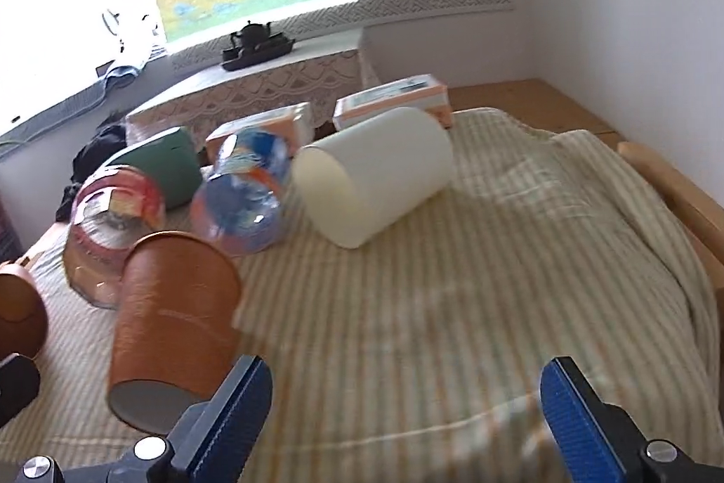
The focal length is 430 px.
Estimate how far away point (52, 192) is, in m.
1.806
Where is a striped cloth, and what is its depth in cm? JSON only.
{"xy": [404, 439], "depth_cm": 16.6}
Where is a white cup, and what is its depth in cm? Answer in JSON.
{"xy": [365, 175], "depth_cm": 25.4}
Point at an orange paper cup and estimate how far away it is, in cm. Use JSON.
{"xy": [174, 334], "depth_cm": 16.5}
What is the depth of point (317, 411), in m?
0.185
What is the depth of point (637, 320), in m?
0.186
